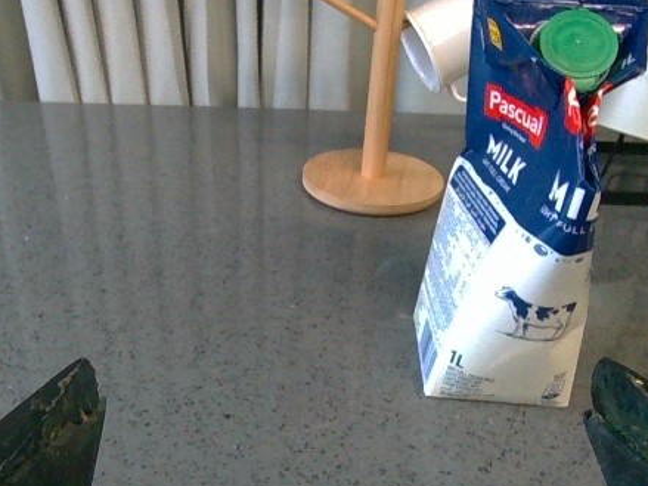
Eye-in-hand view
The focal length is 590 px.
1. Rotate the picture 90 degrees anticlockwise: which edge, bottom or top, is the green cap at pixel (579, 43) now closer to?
top
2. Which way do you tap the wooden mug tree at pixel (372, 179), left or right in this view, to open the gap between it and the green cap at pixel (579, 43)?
left
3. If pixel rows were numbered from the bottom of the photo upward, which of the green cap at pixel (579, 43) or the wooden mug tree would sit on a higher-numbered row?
the green cap
